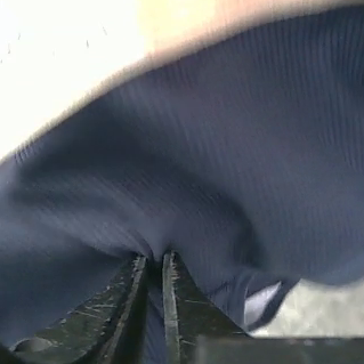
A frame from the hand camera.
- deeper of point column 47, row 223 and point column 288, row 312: point column 288, row 312
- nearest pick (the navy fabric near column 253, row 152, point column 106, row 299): point column 106, row 299
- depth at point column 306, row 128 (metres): 0.14
